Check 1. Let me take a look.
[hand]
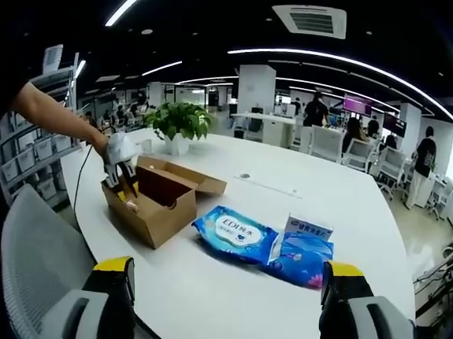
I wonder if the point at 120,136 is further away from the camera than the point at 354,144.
No.
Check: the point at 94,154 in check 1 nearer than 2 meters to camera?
Yes.
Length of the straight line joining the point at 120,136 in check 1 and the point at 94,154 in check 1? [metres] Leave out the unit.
0.98
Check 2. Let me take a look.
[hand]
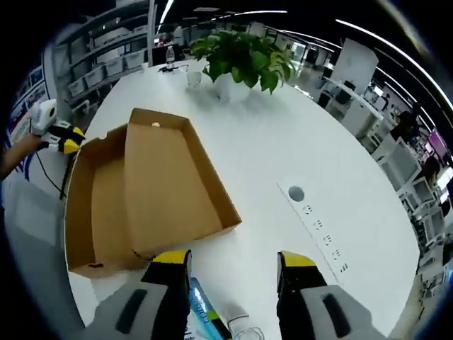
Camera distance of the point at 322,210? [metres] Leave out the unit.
0.30
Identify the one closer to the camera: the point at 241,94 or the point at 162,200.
point at 162,200
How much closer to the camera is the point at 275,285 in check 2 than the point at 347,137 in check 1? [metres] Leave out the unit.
1.74
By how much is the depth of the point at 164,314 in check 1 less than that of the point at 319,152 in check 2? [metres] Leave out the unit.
0.24
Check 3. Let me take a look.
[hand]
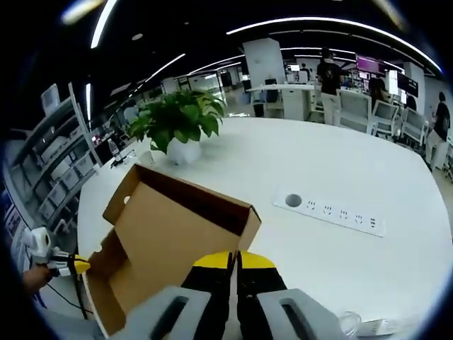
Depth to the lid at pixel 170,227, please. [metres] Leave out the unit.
0.19
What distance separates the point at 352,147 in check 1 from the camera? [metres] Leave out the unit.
1.93
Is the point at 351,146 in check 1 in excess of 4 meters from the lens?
No.
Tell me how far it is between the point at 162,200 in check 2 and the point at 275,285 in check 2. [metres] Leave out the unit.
0.23
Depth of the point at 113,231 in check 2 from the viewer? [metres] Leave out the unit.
0.21
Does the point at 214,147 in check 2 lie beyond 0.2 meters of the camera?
Yes.
